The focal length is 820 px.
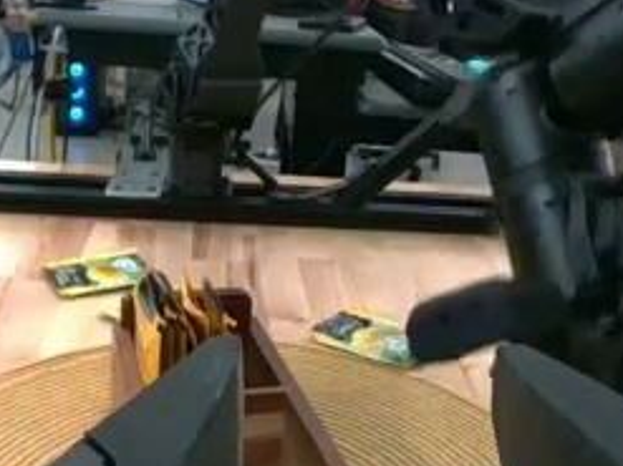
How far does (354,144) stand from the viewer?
40.54 inches

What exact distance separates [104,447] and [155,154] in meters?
0.756

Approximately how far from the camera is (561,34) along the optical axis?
1.077 ft

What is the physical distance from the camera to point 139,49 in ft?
3.196

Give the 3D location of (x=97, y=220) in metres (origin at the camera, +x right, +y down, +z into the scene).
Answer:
(-0.176, -0.010, 0.670)

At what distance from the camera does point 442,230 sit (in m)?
0.744

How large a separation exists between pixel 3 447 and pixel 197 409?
0.350 metres

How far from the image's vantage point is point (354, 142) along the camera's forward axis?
3.373 feet

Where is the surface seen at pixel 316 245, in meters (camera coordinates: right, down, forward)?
(0.004, 0.010, 0.674)

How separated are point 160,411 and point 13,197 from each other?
0.652m

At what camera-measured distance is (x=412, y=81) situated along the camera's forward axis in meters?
0.981

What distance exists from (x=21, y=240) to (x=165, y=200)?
14.2 centimetres

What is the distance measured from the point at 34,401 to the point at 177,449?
0.389 m

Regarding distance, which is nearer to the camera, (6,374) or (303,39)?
(6,374)

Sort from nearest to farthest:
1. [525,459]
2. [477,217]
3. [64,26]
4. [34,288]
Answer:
1. [525,459]
2. [34,288]
3. [477,217]
4. [64,26]

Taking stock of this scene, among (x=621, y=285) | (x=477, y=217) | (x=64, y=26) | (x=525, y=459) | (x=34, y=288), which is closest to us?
(x=525, y=459)

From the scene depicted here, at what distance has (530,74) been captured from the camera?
1.090 feet

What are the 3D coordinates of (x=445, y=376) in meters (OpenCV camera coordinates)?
(0.081, 0.087, 0.498)

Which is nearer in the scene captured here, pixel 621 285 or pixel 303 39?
pixel 621 285

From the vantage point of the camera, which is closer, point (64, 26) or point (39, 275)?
point (39, 275)

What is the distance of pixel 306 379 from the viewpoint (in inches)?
19.06

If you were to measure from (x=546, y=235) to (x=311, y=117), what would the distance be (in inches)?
28.97

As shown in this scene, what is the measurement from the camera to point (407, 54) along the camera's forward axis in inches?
39.45
